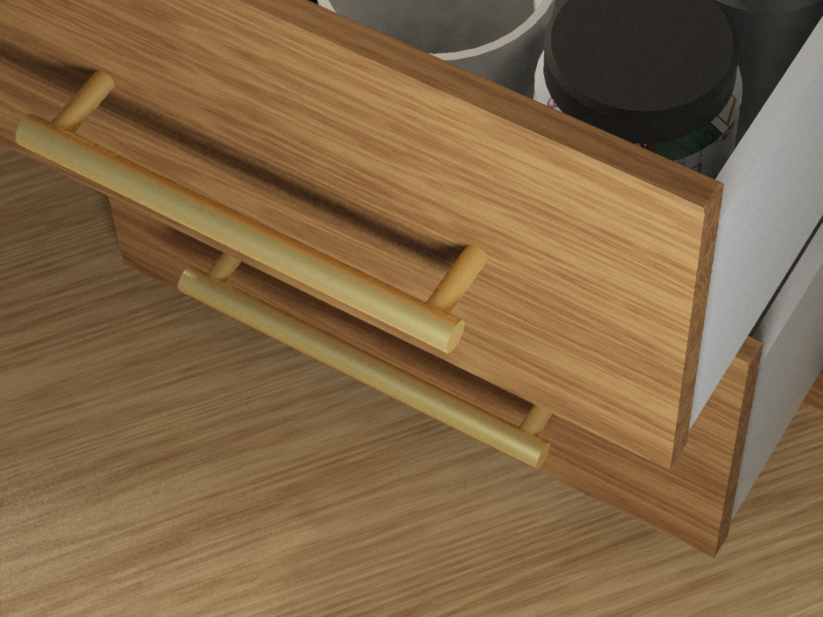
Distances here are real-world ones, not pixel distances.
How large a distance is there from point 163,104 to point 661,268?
18.3 cm

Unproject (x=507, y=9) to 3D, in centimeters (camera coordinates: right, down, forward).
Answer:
(3.3, -10.3, 78.3)

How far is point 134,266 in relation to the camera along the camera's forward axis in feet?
3.227

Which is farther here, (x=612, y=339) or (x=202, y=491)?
(x=202, y=491)

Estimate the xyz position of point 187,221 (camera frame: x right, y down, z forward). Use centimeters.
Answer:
(-7.0, -2.7, 71.1)

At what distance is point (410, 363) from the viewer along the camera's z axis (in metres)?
0.915

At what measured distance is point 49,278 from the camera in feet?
3.301

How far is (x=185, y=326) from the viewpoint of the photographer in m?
0.990

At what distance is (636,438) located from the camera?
73.4 centimetres

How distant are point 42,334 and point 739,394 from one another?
335mm

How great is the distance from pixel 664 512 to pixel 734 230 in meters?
0.240

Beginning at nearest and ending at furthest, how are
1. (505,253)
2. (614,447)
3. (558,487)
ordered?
(505,253), (614,447), (558,487)

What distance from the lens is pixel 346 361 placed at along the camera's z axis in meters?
0.867

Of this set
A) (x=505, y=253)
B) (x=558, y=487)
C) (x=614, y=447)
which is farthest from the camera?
(x=558, y=487)

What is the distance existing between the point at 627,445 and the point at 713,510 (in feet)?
0.465

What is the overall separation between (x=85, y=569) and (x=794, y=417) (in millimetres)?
302

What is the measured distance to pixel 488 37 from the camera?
31.48 inches

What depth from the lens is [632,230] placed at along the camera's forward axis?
2.126 ft

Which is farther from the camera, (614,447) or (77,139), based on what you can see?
(614,447)

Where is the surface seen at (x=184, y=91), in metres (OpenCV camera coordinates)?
(-0.073, -0.069, 0.725)

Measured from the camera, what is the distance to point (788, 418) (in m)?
0.928

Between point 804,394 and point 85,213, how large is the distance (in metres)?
0.331
